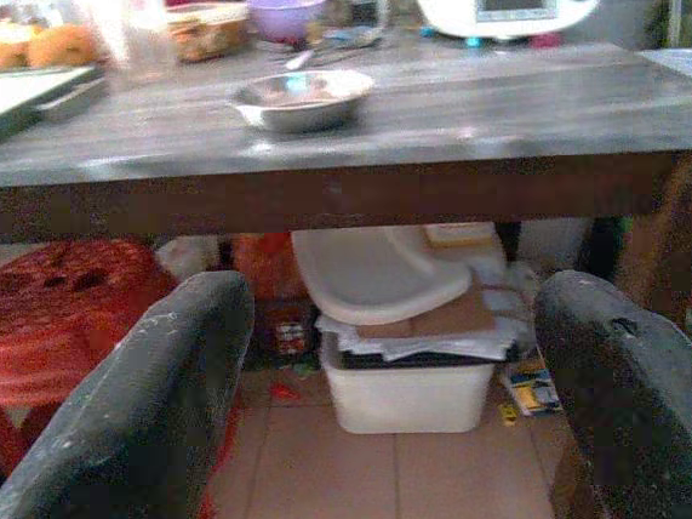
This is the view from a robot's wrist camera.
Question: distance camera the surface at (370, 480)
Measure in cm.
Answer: 91.2 centimetres

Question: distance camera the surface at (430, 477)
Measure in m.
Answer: 0.908 metres

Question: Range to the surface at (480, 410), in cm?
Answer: 95.5 centimetres

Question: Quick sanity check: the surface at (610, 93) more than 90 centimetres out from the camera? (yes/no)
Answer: no

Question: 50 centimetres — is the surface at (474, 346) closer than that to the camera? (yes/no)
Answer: no

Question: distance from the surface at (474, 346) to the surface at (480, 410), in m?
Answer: 0.187 metres

